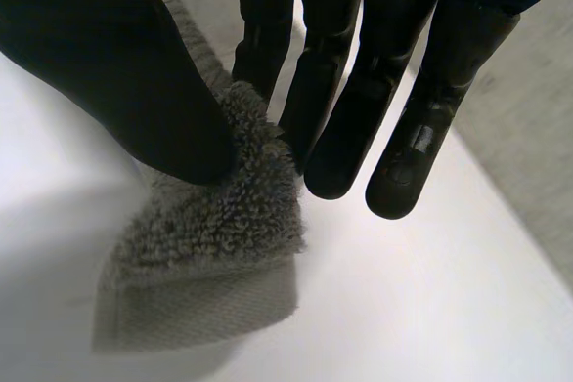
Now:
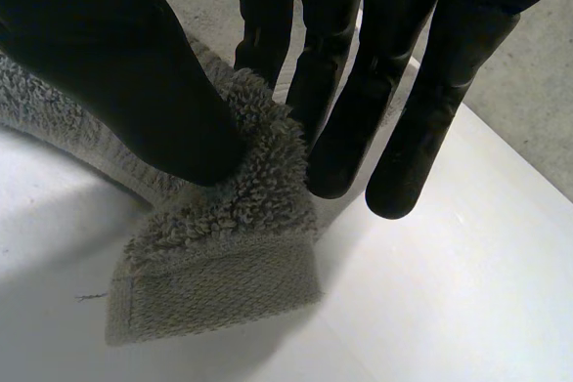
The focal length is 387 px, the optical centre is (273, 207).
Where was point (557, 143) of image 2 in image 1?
[561, 220]
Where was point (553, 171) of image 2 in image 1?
[552, 247]
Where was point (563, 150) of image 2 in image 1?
[566, 229]
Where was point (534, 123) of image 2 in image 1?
[542, 196]
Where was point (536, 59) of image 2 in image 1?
[556, 133]
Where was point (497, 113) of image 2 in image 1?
[507, 178]
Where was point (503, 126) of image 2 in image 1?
[510, 192]
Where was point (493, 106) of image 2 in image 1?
[504, 169]
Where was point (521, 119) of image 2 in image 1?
[530, 189]
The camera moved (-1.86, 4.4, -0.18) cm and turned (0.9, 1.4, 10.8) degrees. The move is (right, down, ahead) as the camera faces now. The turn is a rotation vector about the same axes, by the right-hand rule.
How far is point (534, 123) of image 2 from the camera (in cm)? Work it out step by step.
Same point in image 1: (542, 196)
Lens distortion: small
With the camera's turn undone = (542, 196) rotated by (-0.9, -1.4, -10.8) degrees = (522, 154)
Parallax in y = 154 - 123 = 31 px
Pixels from centre = 154 - 207 = -53 px
Depth = (focal length * move down - pixels from centre * move ahead) / parallax = (387 * 4.4 - (-53) * (-0.18)) / 31 = (1702.8 - 9.54) / 31 = 1693.26 / 31 = 54.6 cm
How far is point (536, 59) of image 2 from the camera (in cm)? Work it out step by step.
Same point in image 1: (556, 133)
Lens distortion: small
With the camera's turn undone = (556, 133) rotated by (-0.9, -1.4, -10.8) degrees = (523, 91)
Parallax in y = 91 - 59 = 32 px
Pixels from centre = 91 - 207 = -116 px
Depth = (focal length * move down - pixels from centre * move ahead) / parallax = (387 * 4.4 - (-116) * (-0.18)) / 32 = (1702.8 - 20.88) / 32 = 1681.92 / 32 = 52.6 cm
